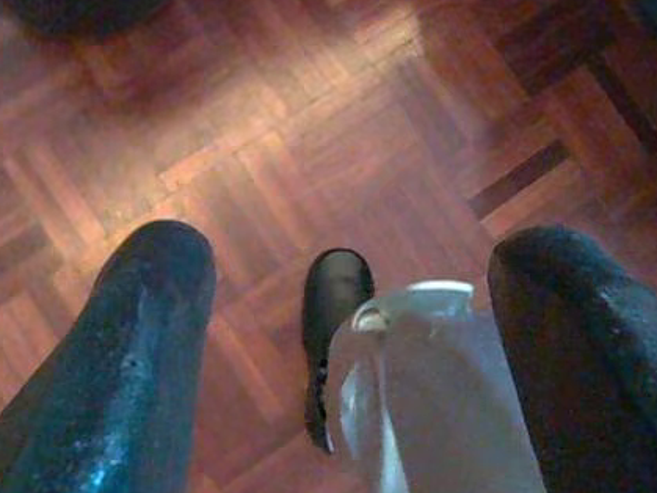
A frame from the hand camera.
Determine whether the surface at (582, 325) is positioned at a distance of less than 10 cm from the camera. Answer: Yes
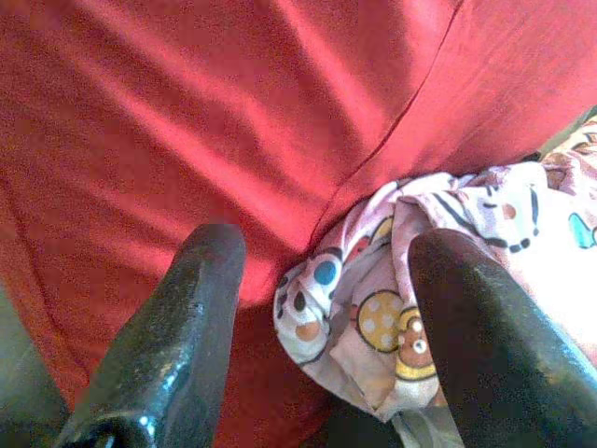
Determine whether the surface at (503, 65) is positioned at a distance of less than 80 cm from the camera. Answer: Yes
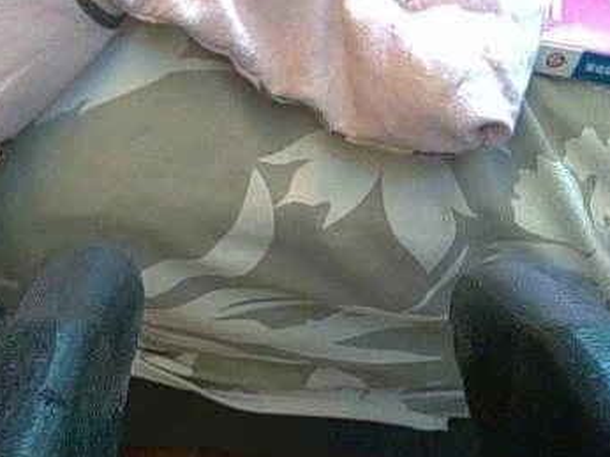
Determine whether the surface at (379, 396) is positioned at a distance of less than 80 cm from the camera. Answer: Yes
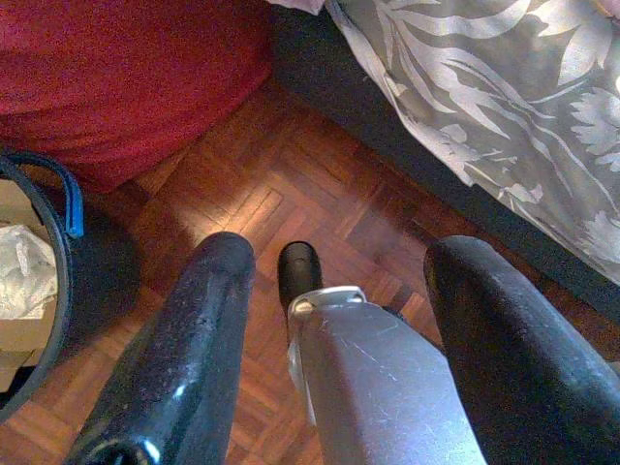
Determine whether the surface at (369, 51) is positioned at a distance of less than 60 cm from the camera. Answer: Yes
